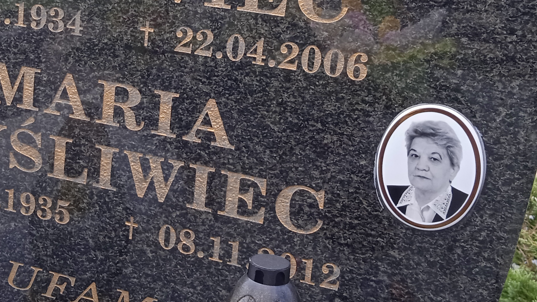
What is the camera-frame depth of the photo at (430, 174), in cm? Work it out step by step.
Opposite edges: (430, 104), (430, 229)
True size across the view ≈ 11.5 cm
Apparent size = 229 - 104 = 125 px
Focal length ≈ 950 px
Depth = focal length × true size / apparent size = 950 × 11.5 / 125 = 87.4 cm
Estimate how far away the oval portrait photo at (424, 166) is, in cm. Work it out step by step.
Opposite edges: (430, 104), (430, 229)
True size across the view ≈ 11.4 cm
Apparent size = 229 - 104 = 125 px
Depth = focal length × true size / apparent size = 950 × 11.4 / 125 = 86.6 cm
